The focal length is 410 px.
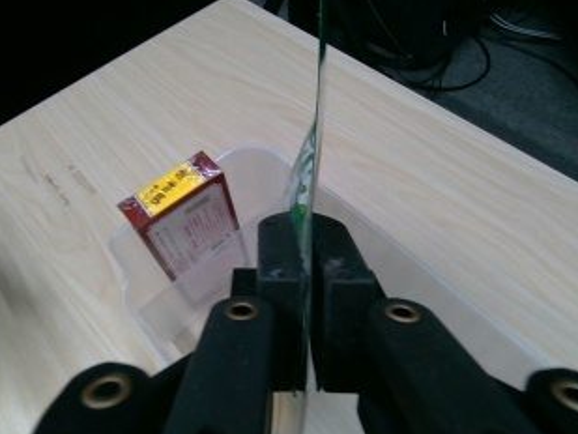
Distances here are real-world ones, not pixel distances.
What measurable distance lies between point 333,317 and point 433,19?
138.5 cm

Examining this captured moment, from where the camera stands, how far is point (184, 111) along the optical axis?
1.417 ft

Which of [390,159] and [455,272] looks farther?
[390,159]

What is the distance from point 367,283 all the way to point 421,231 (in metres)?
0.29

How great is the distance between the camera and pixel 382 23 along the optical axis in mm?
1286

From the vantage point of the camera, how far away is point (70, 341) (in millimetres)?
305

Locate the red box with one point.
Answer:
(180, 223)

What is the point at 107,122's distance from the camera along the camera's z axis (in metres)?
0.43

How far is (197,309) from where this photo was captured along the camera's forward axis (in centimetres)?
30.6

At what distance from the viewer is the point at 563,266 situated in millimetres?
325

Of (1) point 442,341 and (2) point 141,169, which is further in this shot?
(2) point 141,169

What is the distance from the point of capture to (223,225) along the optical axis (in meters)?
0.26

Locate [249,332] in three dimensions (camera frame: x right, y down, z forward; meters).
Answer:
(-0.006, 0.018, 0.064)

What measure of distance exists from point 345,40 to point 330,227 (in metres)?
1.40

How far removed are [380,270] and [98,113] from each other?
1.162 ft

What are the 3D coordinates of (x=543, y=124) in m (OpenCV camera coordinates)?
(0.737, -0.270, 1.236)

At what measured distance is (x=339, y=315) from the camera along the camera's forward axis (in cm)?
7.5
